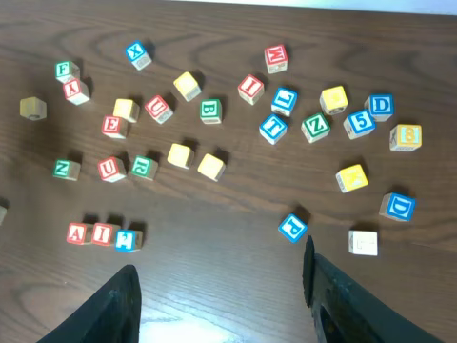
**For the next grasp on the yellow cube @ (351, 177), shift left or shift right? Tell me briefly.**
Going by the photo, right.

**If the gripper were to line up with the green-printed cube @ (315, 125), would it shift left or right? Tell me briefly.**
Should be right.

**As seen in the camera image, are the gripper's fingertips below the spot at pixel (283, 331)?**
No.

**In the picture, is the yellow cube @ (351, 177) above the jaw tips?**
Yes.

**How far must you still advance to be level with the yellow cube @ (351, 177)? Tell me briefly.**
Around 31.3 cm forward.

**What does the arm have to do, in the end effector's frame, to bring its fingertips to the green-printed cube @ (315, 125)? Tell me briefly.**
Move 14.5 cm right, 5.6 cm down and 36.3 cm forward.

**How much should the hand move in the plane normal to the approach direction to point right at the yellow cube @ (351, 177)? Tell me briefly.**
Move 18.8 cm right and 11.5 cm down.

